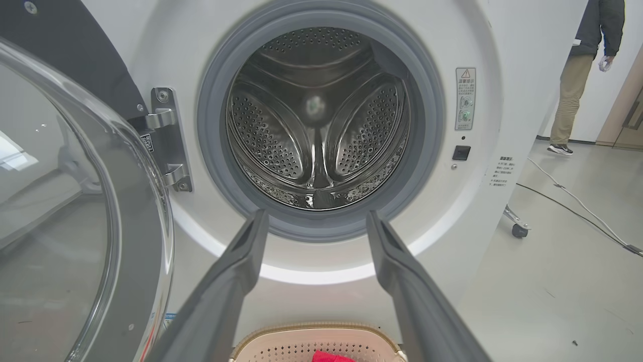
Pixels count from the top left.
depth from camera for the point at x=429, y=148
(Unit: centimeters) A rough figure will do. The camera is 30 cm from the point at x=429, y=148.
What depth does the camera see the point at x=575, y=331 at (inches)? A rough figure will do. 21 in, roughly.
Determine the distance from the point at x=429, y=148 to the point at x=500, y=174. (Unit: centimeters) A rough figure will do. My estimate is 10 cm.
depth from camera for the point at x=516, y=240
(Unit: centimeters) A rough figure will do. The camera is 85 cm from the point at x=516, y=240.
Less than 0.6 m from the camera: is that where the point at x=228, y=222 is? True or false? True
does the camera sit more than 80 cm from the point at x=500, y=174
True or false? False
